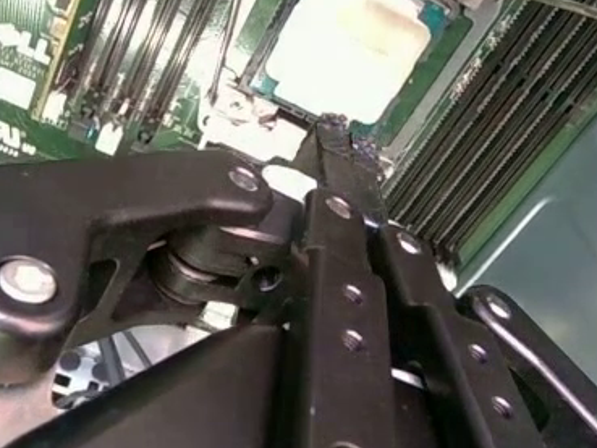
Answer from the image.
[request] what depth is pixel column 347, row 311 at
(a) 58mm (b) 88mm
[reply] b
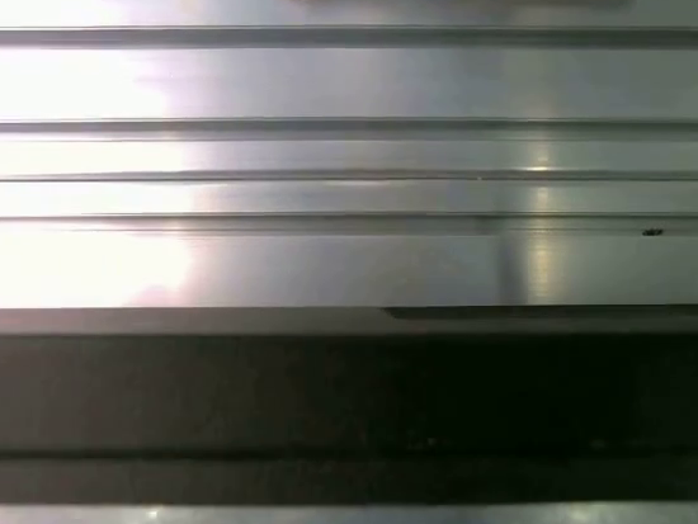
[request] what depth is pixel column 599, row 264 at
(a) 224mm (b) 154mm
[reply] a
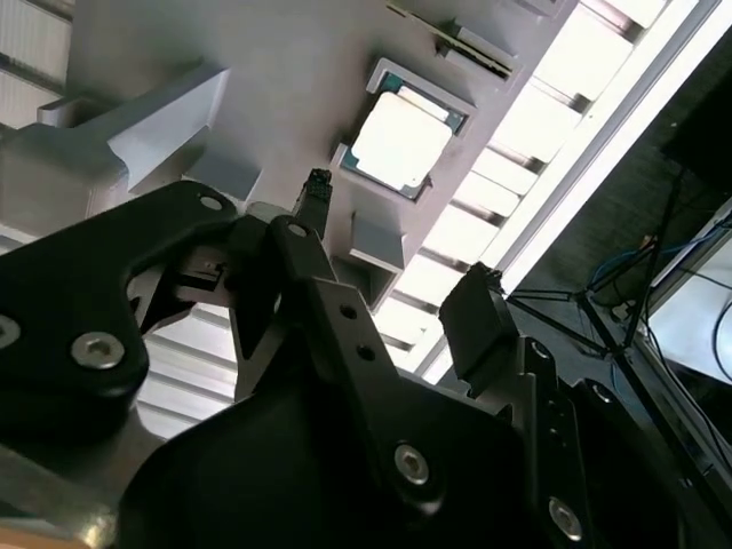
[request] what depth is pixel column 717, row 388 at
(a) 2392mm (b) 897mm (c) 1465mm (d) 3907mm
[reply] c
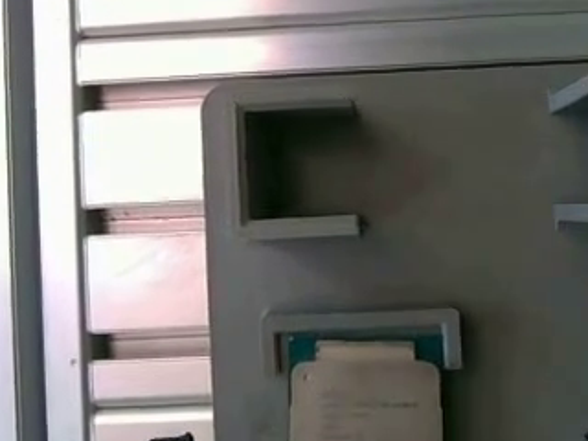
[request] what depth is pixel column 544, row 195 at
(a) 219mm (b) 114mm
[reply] a
